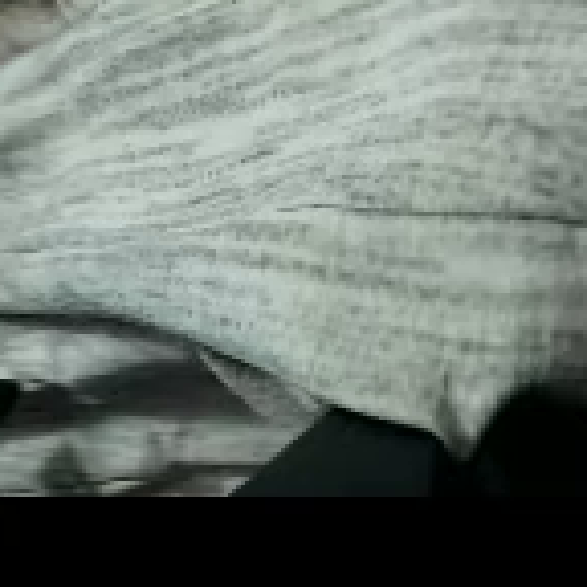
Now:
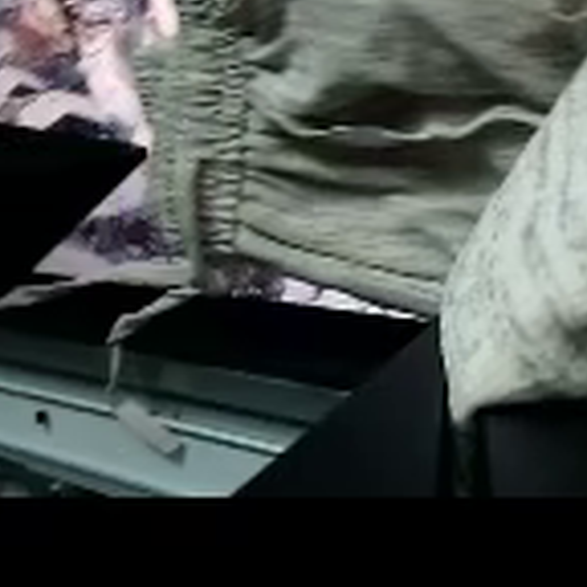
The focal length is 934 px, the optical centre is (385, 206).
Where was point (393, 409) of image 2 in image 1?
on the gripper
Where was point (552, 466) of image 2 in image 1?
on the gripper
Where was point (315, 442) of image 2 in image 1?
on the gripper
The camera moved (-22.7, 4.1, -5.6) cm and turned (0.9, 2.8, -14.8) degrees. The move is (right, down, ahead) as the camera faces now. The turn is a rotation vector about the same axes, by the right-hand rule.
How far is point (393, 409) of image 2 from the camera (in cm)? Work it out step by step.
Same point in image 1: it moves with the camera, so can't triangulate
Depth ~ 12.5 cm
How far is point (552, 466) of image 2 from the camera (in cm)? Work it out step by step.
Same point in image 1: it moves with the camera, so can't triangulate
Depth ~ 11.0 cm
